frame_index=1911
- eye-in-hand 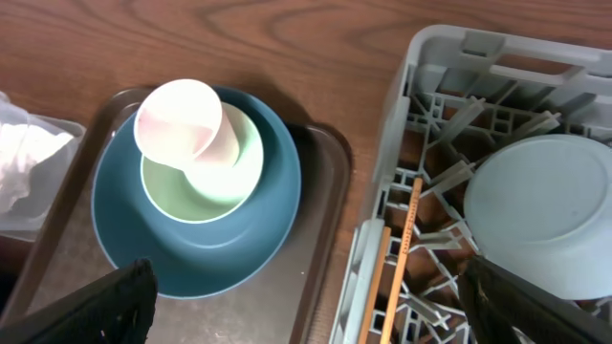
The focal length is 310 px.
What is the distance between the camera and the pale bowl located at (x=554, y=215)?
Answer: 0.193 m
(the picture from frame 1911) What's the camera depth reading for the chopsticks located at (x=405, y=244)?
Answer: 0.261 m
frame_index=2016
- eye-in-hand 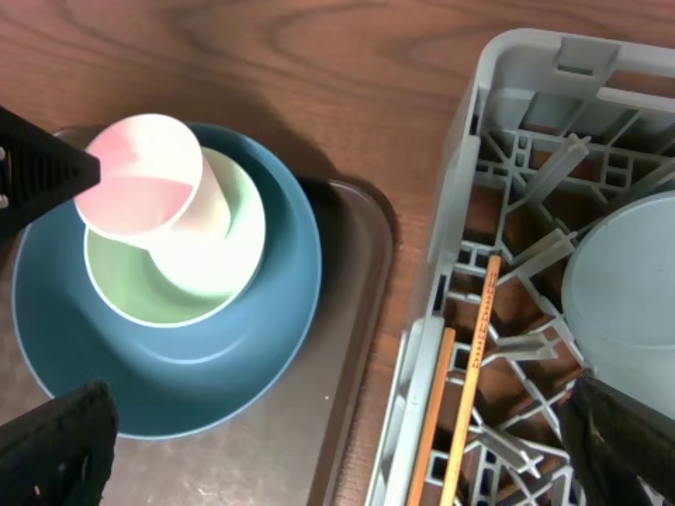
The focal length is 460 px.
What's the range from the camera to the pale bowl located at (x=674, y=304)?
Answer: 0.201 m
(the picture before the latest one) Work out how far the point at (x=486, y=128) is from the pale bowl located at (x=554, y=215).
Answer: 0.136 m
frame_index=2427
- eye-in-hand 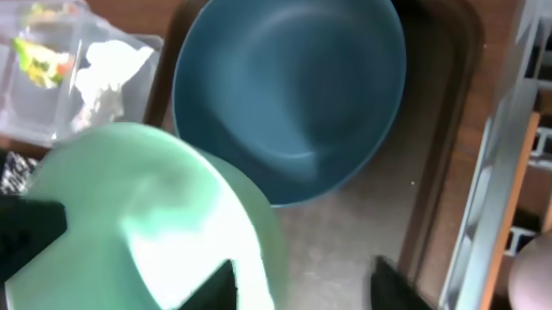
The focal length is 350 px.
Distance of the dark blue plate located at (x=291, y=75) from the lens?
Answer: 0.318 m
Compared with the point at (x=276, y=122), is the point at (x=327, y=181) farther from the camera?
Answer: no
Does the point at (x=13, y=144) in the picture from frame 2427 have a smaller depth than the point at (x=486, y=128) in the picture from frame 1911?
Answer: no
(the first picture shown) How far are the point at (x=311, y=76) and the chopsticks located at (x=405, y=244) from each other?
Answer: 0.211 m
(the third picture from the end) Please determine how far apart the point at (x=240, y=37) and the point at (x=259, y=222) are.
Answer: 0.229 m
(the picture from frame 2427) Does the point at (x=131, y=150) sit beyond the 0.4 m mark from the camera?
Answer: no
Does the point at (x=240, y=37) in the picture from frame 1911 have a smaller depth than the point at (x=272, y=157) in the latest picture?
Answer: no
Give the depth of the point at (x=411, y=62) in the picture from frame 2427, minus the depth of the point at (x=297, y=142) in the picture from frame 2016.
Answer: -0.081 m
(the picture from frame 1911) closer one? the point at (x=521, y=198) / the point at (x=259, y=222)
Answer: the point at (x=521, y=198)
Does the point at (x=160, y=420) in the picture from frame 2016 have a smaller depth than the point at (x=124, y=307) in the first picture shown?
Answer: no
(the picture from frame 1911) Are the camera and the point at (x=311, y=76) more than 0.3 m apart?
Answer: yes
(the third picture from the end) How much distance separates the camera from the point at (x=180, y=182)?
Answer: 0.323 m
